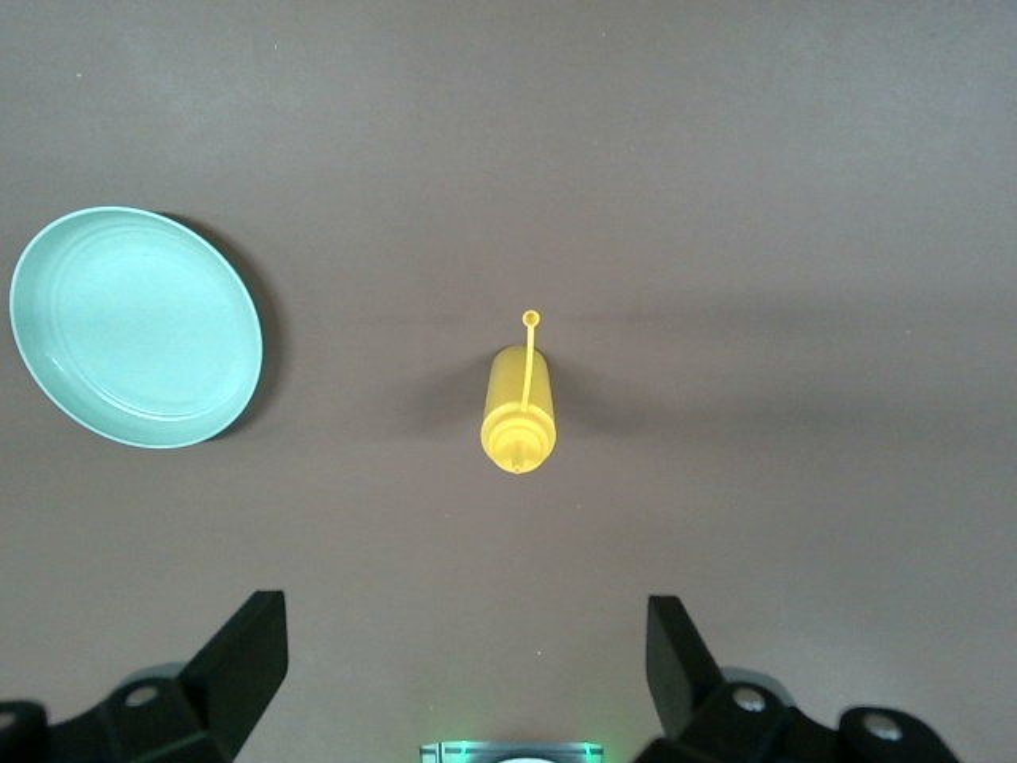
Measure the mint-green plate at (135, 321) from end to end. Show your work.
Real size ≈ 20.0 cm
Endpoints: (40, 232), (230, 422)
Apparent size = √((230 - 40)² + (422 - 232)²) = 269 px
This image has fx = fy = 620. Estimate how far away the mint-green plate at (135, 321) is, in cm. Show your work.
Distance from the camera = focal length · real size / apparent size = 620 · 20.0 / 269 = 46.1 cm
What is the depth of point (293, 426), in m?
0.54
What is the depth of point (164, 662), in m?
0.62
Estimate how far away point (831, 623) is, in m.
0.60
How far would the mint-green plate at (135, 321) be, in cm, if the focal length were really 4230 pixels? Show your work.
Distance from the camera = focal length · real size / apparent size = 4230 · 20.0 / 269 = 314.5 cm
